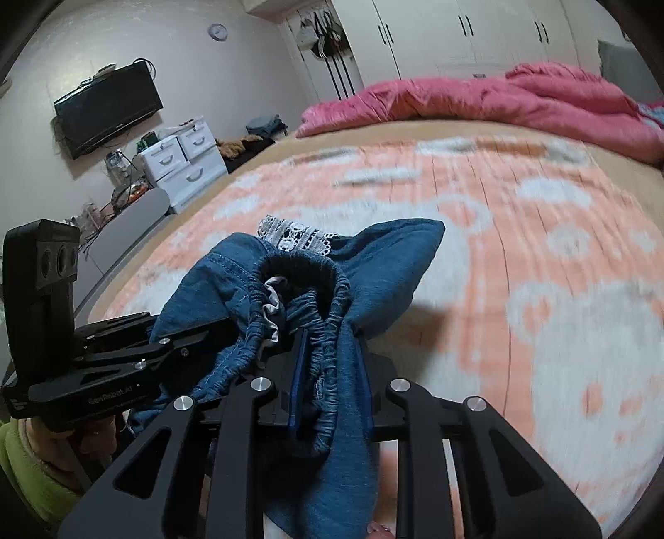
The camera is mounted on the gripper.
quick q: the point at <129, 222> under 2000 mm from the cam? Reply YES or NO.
YES
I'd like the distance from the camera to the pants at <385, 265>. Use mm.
142 mm
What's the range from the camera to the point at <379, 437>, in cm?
6.3 cm
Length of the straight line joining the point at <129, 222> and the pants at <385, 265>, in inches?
57.9 in
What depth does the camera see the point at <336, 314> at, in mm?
120 mm
